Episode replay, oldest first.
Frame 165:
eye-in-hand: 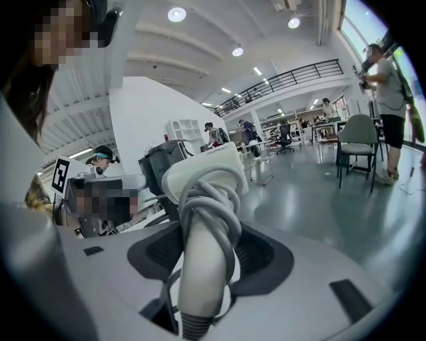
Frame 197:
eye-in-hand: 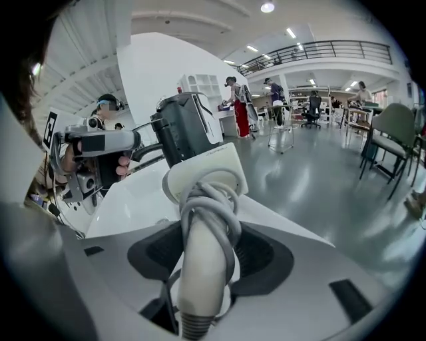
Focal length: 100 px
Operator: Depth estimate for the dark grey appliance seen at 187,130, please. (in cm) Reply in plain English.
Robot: Measured from the camera, the dark grey appliance seen at 187,130 is 120 cm away.
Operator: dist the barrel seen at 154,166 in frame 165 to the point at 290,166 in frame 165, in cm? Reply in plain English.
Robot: In the real scene, the barrel seen at 154,166 in frame 165 and the point at 290,166 in frame 165 are separated by 257 cm, point to point.
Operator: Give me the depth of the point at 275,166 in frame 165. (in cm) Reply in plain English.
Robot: The photo places the point at 275,166 in frame 165 at a depth of 214 cm.
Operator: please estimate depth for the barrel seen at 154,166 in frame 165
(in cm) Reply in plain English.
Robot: From the lens, the barrel seen at 154,166 in frame 165 is about 138 cm away.
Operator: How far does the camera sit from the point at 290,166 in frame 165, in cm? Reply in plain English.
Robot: The depth at the point at 290,166 in frame 165 is 183 cm.
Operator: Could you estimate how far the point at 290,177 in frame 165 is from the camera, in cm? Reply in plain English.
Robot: The point at 290,177 in frame 165 is at a depth of 140 cm.
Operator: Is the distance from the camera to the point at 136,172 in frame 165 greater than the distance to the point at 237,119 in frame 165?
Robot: No
